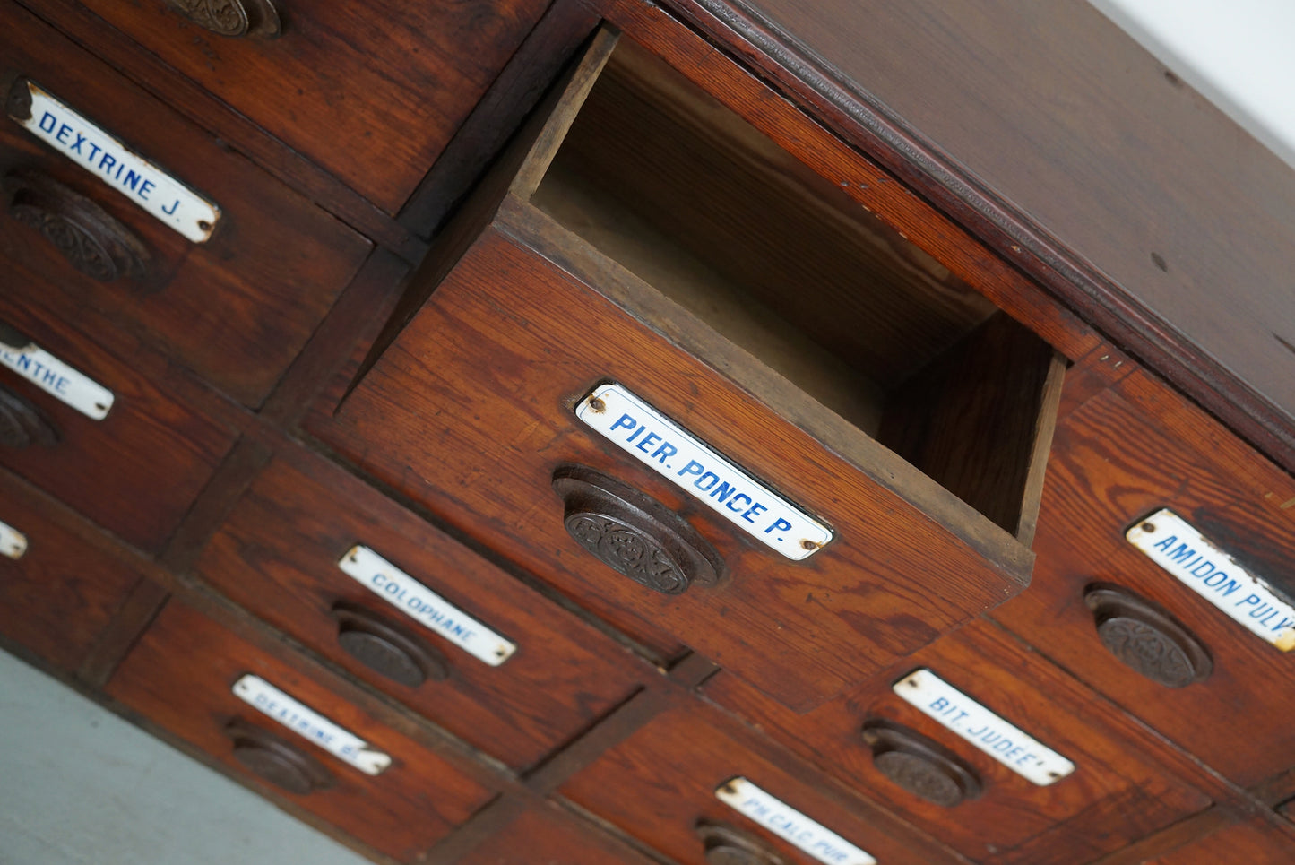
<question>What's the length of the vector from the drawer front located at 459,683 to the enamel name plate located at 702,473?</question>
<answer>approximately 0.312 m</answer>
<question>Could you check which is nearer to the camera, the drawer front located at 459,683 or the enamel name plate located at 702,473?</question>
<answer>the enamel name plate</answer>
<question>Length of the drawer front located at 459,683 (longest side)?</question>
<answer>approximately 0.206 m</answer>
